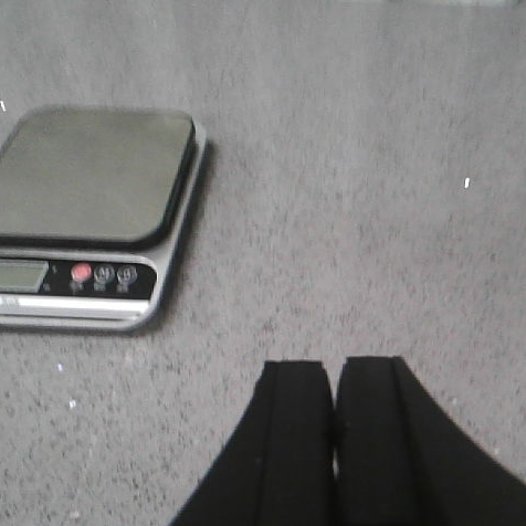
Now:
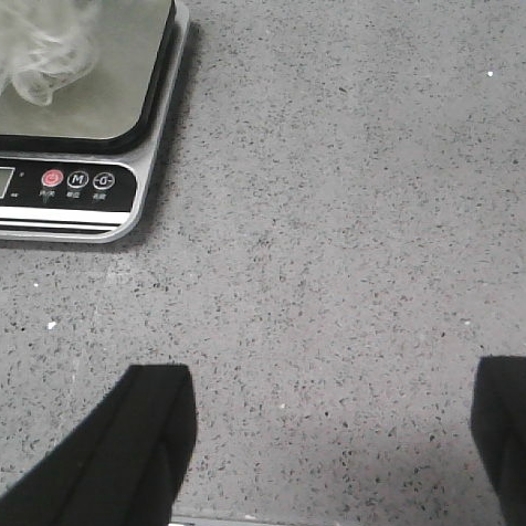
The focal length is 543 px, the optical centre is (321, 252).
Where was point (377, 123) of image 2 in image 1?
[369, 223]
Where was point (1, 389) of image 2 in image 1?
[23, 464]
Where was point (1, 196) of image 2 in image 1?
[35, 289]
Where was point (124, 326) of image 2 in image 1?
[139, 405]
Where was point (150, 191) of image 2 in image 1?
[168, 284]
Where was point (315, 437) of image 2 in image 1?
hidden
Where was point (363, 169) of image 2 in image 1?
[356, 263]
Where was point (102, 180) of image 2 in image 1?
[125, 274]
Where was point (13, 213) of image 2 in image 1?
[45, 304]
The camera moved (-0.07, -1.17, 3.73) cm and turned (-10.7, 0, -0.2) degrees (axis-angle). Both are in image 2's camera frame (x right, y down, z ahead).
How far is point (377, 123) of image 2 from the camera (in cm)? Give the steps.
Match in image 1: (369, 223)
Lens distortion: small
Without the rotation = (369, 223) rotated by (10.7, 0, 0.2) degrees = (371, 119)
Shift in x = 371 - 377 = -6 px, too small to triangulate
Depth by eye ~ 37.3 cm
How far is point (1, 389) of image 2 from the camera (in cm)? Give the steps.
Match in image 1: (23, 464)
Lens distortion: small
Without the rotation = (23, 464) rotated by (10.7, 0, 0.2) degrees = (38, 353)
Shift in x = 38 - 1 = 37 px
Pixels from centre = 38 - 321 = -283 px
Depth = (focal length * move right - pixels from centre * move ahead) / shift = (543 * (-0.07) - (-283) * 3.73) / 37 = (-38.01 - (-1055.59)) / 37 = 1017.58 / 37 = 27.5 cm
